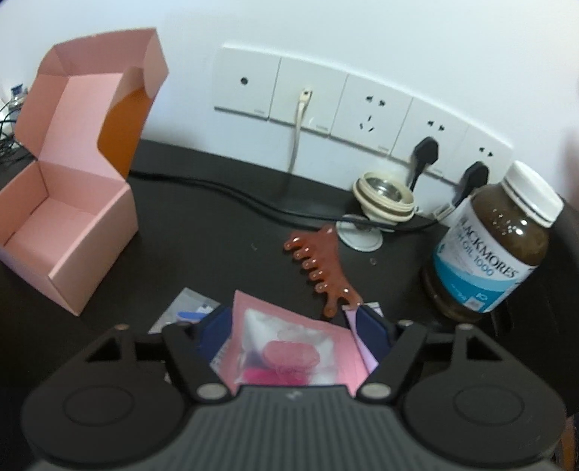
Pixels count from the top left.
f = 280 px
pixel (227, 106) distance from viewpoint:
35 cm
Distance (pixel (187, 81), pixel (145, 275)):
29 cm
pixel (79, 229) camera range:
24 cm
